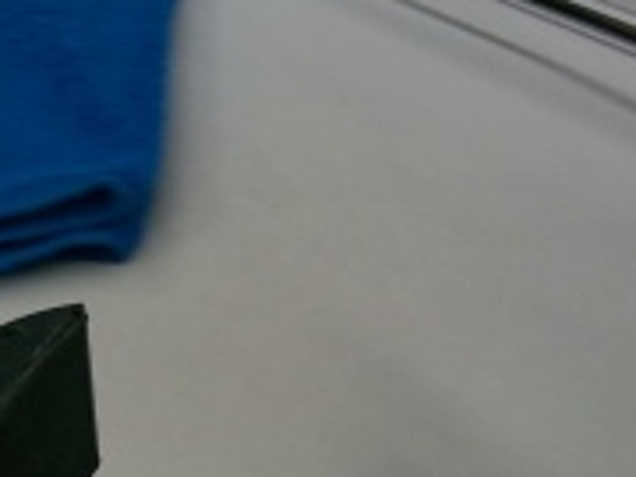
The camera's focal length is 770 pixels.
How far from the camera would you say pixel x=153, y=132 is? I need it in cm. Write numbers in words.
Twenty-four centimetres.
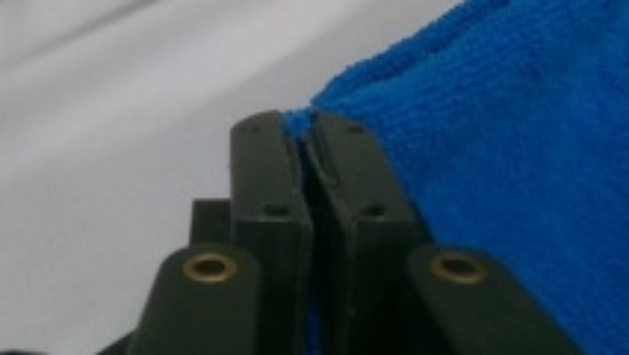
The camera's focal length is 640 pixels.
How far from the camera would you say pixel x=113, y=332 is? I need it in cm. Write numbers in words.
Thirteen centimetres.
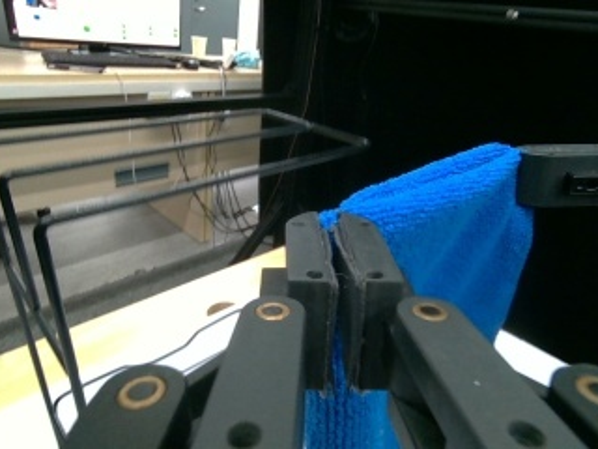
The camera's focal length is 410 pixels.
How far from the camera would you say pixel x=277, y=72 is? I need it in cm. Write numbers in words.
One hundred forty centimetres.
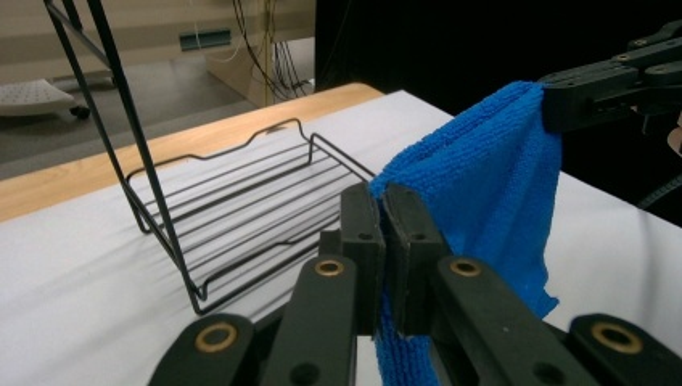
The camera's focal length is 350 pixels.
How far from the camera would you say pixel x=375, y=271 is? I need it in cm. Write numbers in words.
Eight centimetres.
